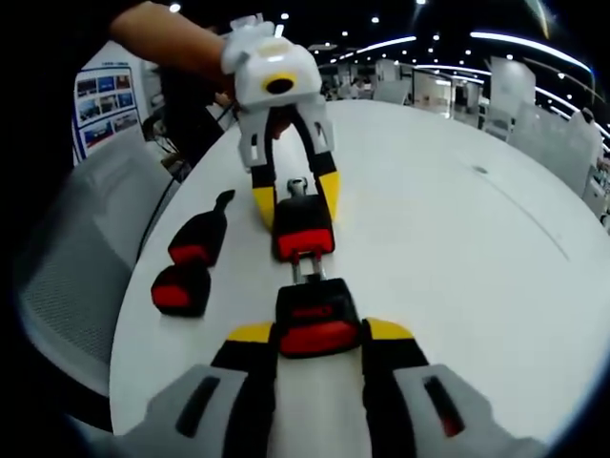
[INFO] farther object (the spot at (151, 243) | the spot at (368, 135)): spot at (368, 135)
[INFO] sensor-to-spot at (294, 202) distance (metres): 0.199
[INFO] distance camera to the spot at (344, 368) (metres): 0.104
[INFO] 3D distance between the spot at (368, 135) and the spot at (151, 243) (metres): 0.527
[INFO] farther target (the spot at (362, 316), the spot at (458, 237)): spot at (458, 237)
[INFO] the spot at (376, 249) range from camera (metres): 0.176
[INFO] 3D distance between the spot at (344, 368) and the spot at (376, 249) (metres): 0.107
